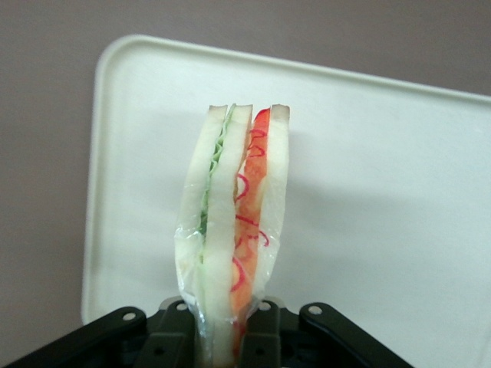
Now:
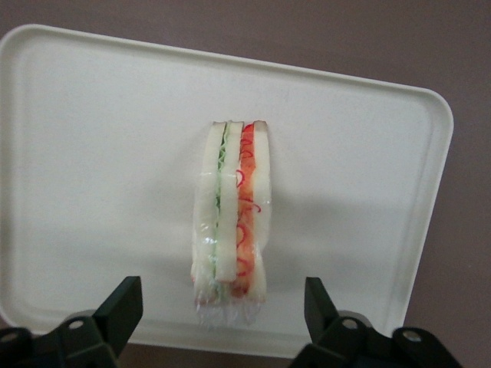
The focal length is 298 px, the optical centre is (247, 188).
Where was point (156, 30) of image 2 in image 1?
[263, 40]
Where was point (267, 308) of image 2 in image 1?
hidden
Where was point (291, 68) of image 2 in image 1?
[404, 84]
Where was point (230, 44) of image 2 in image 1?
[340, 57]
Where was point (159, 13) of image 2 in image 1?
[267, 23]
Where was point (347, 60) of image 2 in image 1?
[467, 75]
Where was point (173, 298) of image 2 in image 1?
hidden
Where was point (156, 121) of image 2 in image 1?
hidden
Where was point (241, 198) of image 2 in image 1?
moved
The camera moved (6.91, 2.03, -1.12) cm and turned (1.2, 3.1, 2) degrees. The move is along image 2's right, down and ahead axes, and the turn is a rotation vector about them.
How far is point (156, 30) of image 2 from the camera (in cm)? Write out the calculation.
In image 1: (263, 40)
Lens distortion: small
With the camera's turn undone = (263, 40) rotated by (-1.2, -3.1, -2) degrees = (242, 48)
Shift in x = 242 - 156 = 86 px
Pixels from centre = 242 - 247 = -5 px
Depth = (focal length · move right - pixels from centre · move ahead) / shift = (298 · 6.91 - (-5) · (-1.12)) / 86 = (2059.18 - 5.6) / 86 = 2053.58 / 86 = 23.9 cm
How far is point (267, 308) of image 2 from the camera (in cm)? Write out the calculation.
In image 1: hidden, so can't triangulate
Estimated depth ≈ 28.5 cm
